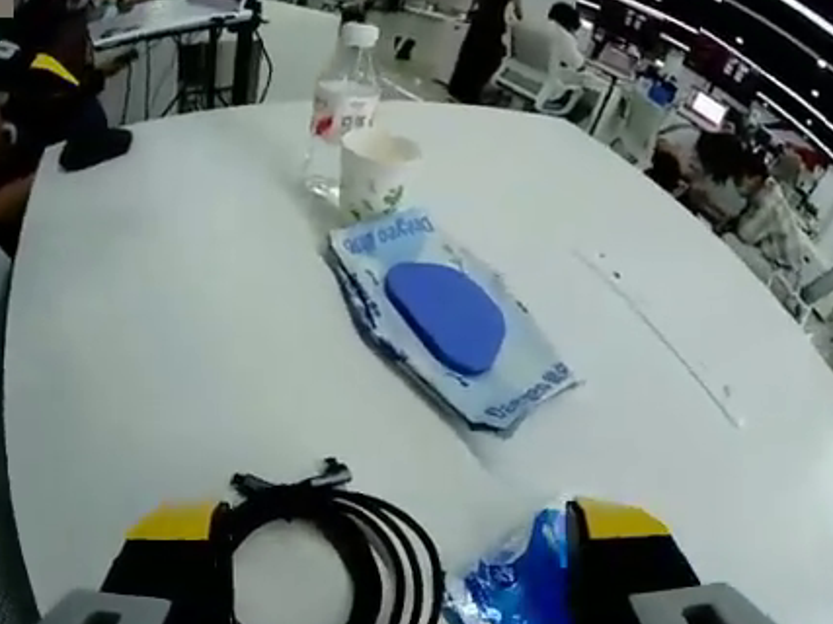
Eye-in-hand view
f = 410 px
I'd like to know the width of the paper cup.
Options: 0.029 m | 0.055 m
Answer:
0.055 m
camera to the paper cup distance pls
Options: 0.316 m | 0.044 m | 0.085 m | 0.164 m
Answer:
0.316 m
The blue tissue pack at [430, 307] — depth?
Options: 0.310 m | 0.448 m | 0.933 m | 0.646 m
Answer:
0.310 m
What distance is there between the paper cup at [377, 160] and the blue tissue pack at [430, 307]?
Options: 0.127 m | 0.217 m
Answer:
0.127 m
